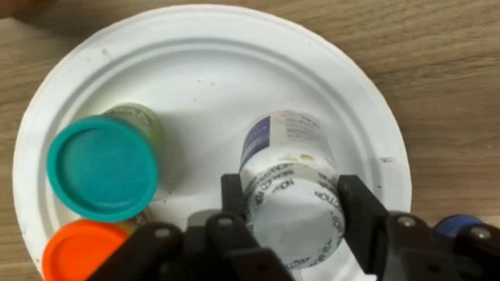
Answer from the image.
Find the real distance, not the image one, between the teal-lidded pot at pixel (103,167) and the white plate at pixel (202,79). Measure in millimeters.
72
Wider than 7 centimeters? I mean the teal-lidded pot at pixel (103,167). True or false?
false
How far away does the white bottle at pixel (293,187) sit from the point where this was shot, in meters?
0.153
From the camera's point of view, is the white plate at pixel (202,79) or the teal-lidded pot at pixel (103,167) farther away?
white plate
